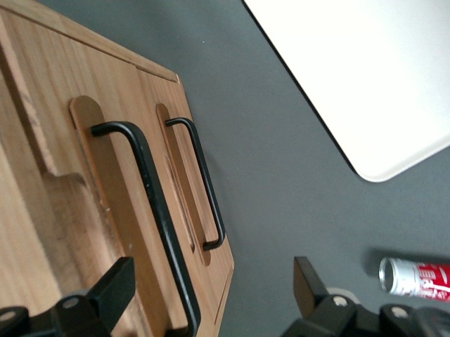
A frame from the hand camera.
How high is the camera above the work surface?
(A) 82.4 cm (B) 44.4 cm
(B) 44.4 cm
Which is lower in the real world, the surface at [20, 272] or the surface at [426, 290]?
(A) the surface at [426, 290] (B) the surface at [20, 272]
(A) the surface at [426, 290]
